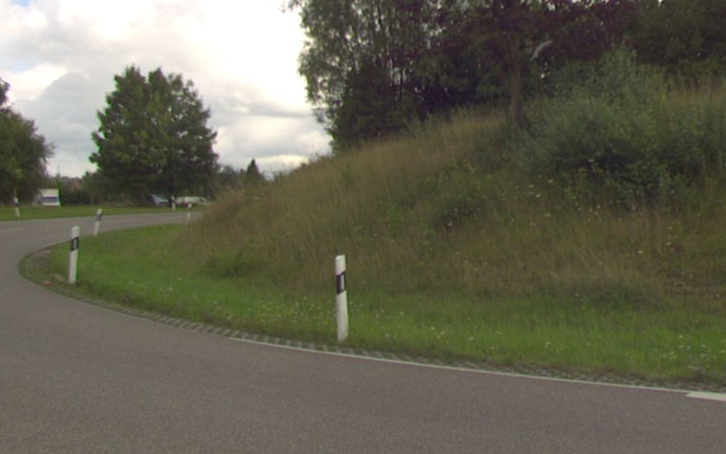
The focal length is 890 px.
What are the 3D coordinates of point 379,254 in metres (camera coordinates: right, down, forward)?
(0.33, 0.50, 16.91)

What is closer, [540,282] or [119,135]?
[540,282]

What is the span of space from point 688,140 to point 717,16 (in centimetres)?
1329

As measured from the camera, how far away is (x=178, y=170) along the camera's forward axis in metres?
74.2

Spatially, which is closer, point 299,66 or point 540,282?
point 540,282

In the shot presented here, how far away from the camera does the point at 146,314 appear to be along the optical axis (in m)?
13.9

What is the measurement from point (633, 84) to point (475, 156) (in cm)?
379

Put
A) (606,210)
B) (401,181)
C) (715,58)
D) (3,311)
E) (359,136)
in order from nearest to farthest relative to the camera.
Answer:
(3,311)
(606,210)
(401,181)
(715,58)
(359,136)

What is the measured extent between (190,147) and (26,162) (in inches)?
464

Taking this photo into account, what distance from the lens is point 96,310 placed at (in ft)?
46.2

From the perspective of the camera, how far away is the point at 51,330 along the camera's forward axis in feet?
38.6

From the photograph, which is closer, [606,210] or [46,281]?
[606,210]

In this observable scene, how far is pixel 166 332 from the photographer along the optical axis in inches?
463

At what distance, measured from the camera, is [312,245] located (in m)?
18.5

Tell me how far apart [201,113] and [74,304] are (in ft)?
206

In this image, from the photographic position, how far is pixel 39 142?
68.9 m

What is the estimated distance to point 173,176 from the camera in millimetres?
74800

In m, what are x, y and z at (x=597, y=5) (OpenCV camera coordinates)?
(5.04, -4.62, 18.48)

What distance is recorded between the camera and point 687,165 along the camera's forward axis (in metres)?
15.0

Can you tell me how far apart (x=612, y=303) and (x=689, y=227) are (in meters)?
2.56

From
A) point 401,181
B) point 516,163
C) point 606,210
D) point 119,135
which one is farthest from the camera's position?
point 119,135

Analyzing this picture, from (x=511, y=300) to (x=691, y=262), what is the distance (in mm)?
2812

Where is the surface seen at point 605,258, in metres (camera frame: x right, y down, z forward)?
(3.88, 0.49, 13.86)
